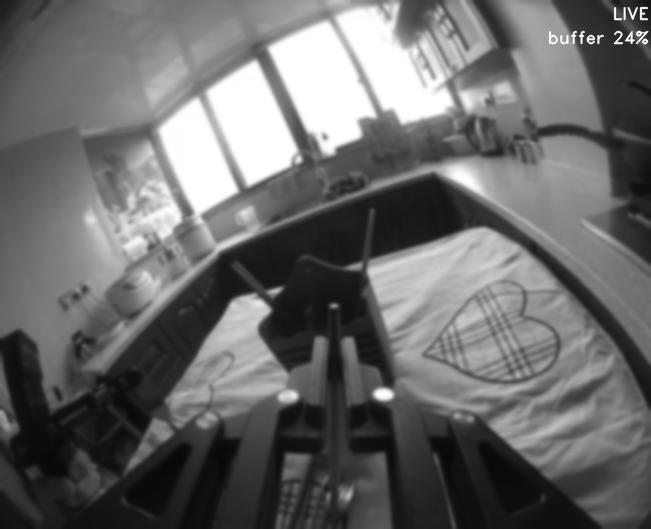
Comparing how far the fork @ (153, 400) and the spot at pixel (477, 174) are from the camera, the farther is the spot at pixel (477, 174).
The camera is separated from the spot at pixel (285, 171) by 84 in.
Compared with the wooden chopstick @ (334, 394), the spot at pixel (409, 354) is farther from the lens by 10 in.
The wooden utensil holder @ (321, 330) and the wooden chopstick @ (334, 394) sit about 8 in from each other.
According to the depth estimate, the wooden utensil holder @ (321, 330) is 12 in from the camera.
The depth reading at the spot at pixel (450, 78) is 40 in.
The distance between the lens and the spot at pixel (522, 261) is 16 in.
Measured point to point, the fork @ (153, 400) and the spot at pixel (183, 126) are 106 in apart.
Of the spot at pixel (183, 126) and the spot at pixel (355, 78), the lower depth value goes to the spot at pixel (355, 78).
